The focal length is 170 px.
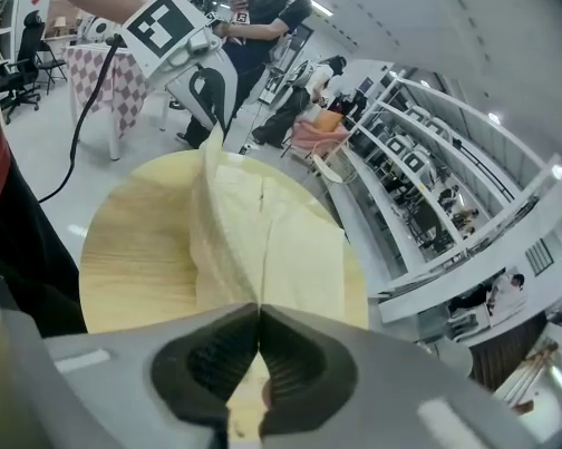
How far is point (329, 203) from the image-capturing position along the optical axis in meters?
2.432

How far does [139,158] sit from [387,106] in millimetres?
2826

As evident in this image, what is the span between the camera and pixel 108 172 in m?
0.854

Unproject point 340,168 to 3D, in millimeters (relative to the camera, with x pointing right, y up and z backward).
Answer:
(1062, 972, -2823)

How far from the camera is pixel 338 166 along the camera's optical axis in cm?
280.9

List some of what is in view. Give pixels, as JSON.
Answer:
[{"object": "pants", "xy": [275, 232]}]

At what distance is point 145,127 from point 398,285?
290.3cm

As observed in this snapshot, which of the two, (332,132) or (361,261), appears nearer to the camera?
(361,261)

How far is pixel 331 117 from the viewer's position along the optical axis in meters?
2.361

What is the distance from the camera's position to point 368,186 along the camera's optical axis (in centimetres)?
180.0

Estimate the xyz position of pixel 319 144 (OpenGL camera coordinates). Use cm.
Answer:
(59.8, 120.2, -237.2)

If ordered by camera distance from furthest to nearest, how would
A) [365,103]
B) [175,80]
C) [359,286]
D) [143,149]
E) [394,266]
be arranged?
[365,103]
[394,266]
[143,149]
[359,286]
[175,80]

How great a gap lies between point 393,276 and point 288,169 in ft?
6.598

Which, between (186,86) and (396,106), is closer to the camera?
(186,86)

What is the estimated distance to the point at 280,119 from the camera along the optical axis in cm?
228.9

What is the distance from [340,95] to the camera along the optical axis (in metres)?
4.259

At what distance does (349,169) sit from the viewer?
2832 millimetres

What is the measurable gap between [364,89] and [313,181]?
4.297m
